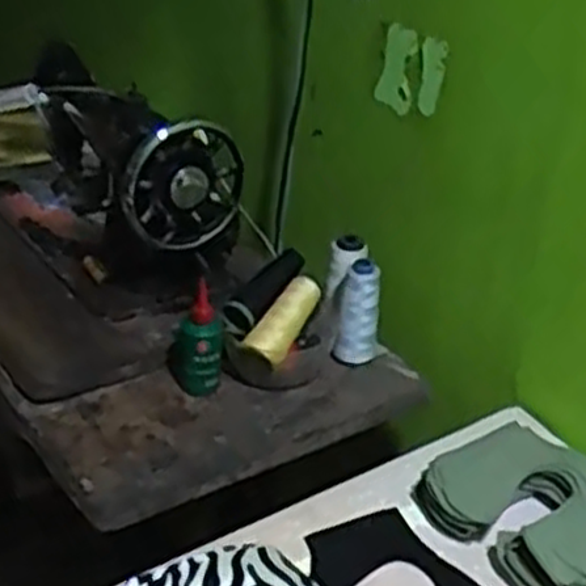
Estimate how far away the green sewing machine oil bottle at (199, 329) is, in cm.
95.6
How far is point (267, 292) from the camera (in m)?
0.99
